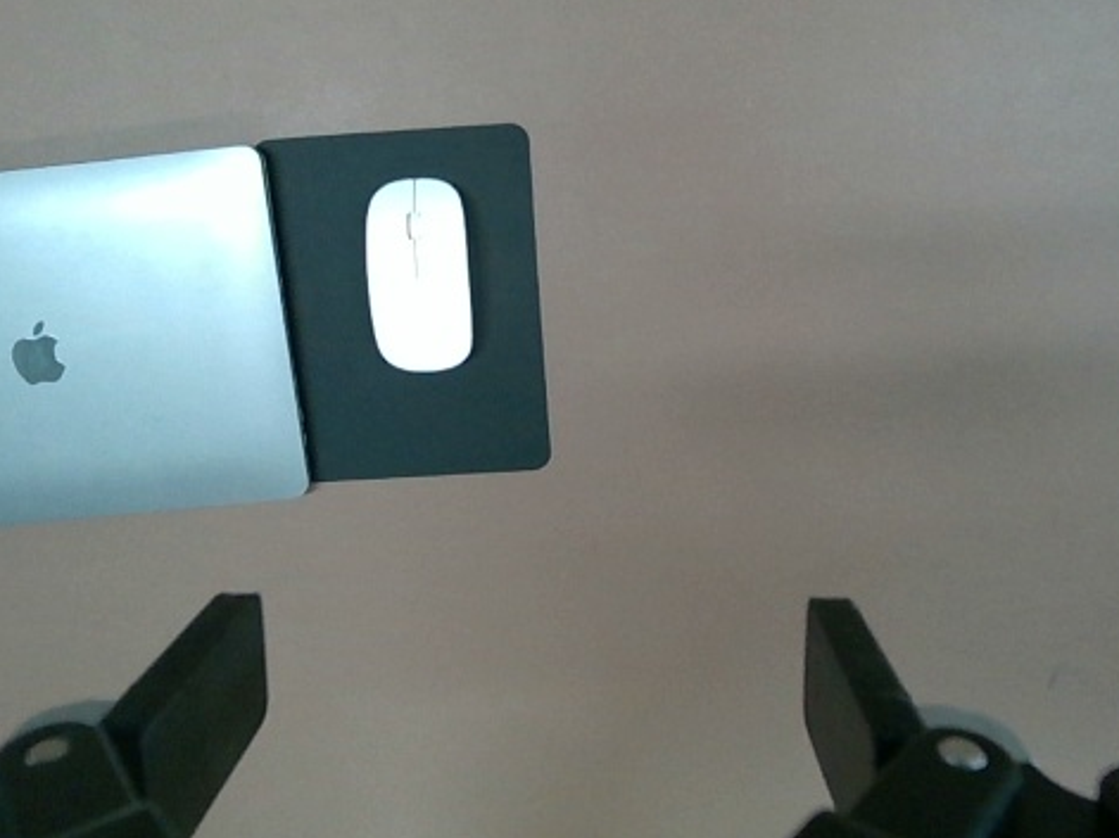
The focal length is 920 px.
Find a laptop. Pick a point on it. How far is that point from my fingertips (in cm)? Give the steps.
Where the fingertips would meet: at (534, 645), depth ~ 16.4 cm
Laptop: at (58, 340), depth ~ 54.3 cm
Ahead = object depth - fingertip depth = 54.3 - 16.4 = 37.9 cm
Right of the fingertips ~ -30.7 cm
Down from the fingertips ~ -3.7 cm
Straight-line distance = sqrt(ahead**2 + right**2 + down**2) = sqrt(37.9**2 + (-30.7)**2 + (-3.7)**2) = 48.9 cm
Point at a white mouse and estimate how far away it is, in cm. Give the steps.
Location: (419, 229)
Edge pixels: (411, 178), (425, 370)
Span in pixels = sqrt((425 - 411)**2 + (370 - 178)**2) = 193 px
Actual span ~ 11.3 cm
Distance = focal length * actual span / span in pixels = 920 * 11.3 / 193 = 53.9 cm
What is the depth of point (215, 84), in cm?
53.4
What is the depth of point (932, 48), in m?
0.530
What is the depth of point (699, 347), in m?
0.555
